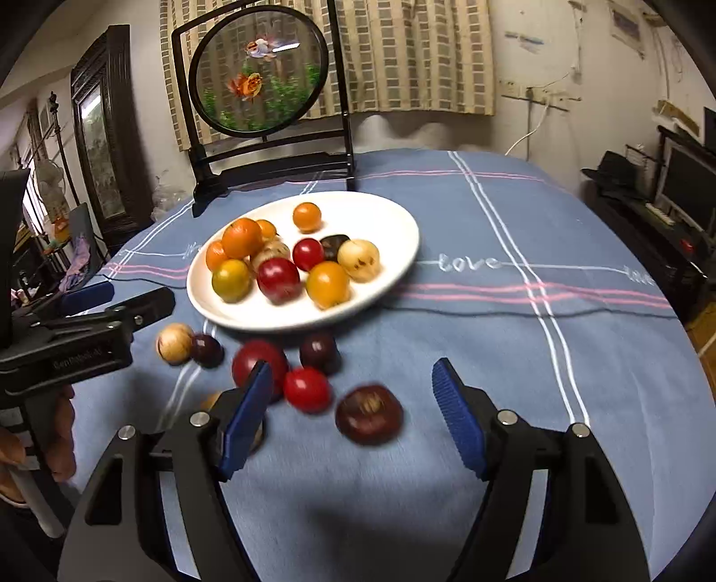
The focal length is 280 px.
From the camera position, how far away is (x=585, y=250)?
0.832 feet

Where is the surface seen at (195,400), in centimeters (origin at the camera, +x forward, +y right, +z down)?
(18.2, -12.7, 8.6)

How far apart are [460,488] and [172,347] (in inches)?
9.47

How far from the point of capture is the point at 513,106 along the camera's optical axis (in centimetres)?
79.4

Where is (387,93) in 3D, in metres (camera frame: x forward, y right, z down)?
(0.823, 0.122, -0.735)

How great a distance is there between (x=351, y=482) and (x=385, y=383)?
0.07 m

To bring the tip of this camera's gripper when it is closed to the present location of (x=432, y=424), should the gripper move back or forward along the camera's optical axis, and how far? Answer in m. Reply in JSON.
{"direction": "forward", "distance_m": 0.024}

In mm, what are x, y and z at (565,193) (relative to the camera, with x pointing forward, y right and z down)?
(394, 412, -193)

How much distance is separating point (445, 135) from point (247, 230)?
103.5 centimetres

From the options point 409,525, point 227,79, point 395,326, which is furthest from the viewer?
point 227,79

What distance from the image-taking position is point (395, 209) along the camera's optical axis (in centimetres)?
31.3

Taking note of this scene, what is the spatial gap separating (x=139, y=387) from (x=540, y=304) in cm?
37.9

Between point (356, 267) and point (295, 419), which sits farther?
point (356, 267)

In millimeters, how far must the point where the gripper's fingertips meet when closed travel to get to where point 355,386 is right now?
62

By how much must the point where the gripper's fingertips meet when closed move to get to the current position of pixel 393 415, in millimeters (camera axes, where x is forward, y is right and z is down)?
(17, 21, 34)

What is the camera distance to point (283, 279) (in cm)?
23.4

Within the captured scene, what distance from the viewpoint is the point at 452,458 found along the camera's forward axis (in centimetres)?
13.4

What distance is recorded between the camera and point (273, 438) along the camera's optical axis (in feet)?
0.52

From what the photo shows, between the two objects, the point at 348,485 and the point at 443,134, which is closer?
the point at 348,485

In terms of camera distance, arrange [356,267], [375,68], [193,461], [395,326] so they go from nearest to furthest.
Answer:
1. [193,461]
2. [395,326]
3. [356,267]
4. [375,68]

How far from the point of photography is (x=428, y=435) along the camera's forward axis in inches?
5.83

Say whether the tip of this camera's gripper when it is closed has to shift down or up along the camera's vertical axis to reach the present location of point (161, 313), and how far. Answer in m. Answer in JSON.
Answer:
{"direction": "up", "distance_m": 0.024}

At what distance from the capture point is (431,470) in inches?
5.14

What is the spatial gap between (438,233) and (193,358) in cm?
29.2

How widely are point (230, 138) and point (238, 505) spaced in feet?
4.49

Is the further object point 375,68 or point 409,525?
point 375,68

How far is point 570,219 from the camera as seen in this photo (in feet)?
1.03
